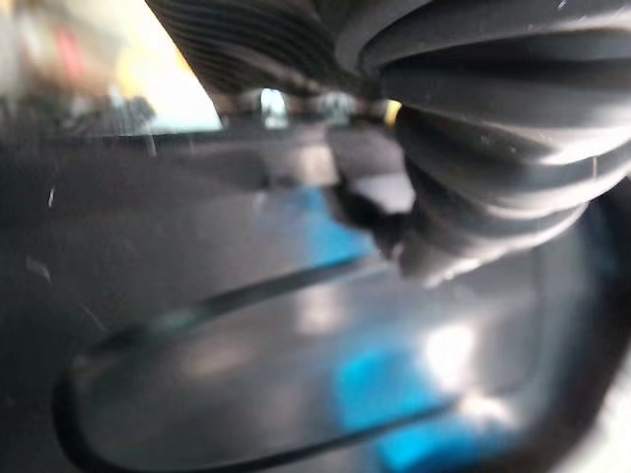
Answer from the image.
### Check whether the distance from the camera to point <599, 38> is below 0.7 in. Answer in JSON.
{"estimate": false}

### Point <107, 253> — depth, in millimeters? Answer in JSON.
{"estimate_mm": 67}

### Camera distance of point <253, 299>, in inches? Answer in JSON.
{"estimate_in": 3.2}

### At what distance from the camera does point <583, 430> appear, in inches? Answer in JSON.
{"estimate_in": 4.9}

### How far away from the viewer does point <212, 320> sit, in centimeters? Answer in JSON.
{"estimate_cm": 7.8}

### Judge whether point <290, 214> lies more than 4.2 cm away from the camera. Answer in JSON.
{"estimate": true}

